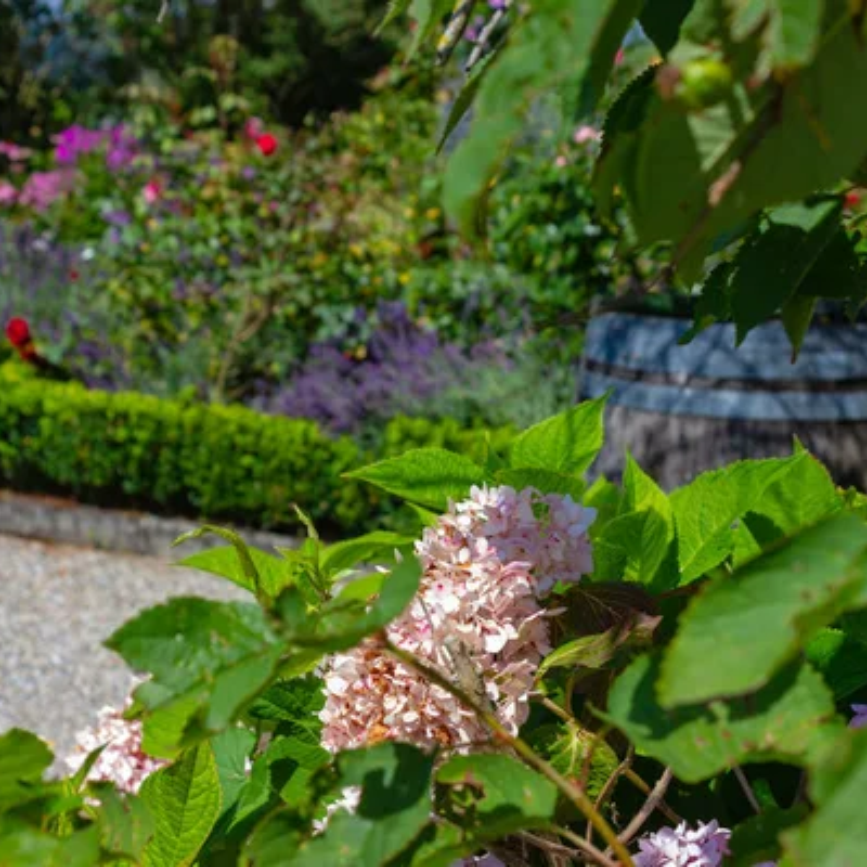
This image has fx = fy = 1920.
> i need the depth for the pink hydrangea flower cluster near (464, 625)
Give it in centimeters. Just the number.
124.6
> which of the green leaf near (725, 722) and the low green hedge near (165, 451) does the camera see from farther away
low green hedge
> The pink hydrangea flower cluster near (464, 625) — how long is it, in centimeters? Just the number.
22.4
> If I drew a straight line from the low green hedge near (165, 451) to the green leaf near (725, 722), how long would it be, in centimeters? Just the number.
347.8
